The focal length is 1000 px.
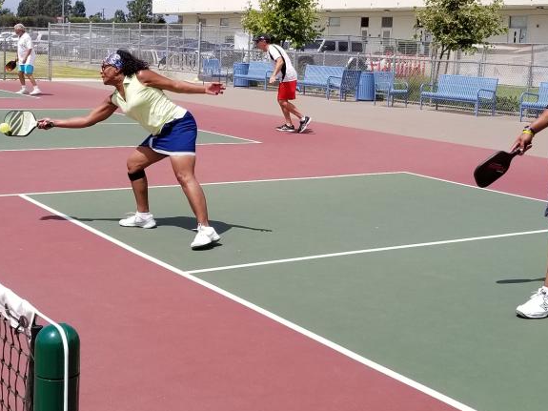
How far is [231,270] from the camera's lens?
7.75m

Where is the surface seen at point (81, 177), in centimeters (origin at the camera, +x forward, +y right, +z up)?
(1221, -234, 34)

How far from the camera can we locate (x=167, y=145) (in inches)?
337

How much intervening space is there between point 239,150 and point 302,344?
32.2 feet

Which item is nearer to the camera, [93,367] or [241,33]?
[93,367]

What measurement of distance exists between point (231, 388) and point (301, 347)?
808 millimetres

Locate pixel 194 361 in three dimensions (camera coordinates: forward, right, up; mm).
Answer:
(5639, -443, -876)

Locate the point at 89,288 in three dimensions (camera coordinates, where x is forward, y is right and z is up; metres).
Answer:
(7.04, -1.29, -0.58)

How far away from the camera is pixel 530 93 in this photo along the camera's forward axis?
2395 centimetres

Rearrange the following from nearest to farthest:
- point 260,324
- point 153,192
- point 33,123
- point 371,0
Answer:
1. point 260,324
2. point 33,123
3. point 153,192
4. point 371,0

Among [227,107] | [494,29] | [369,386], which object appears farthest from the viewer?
[494,29]

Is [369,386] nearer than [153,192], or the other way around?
[369,386]

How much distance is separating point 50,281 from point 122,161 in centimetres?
678

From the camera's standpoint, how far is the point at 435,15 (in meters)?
30.3

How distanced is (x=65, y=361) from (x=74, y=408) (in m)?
0.16

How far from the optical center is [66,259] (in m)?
7.84

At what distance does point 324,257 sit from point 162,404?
3.52 m

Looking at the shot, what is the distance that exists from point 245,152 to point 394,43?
3402 cm

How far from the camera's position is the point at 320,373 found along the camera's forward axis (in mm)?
5526

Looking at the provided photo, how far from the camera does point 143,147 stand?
8.88 m

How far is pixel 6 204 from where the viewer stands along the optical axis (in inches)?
396

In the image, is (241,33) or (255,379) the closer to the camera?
(255,379)

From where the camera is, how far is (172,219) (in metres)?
9.70
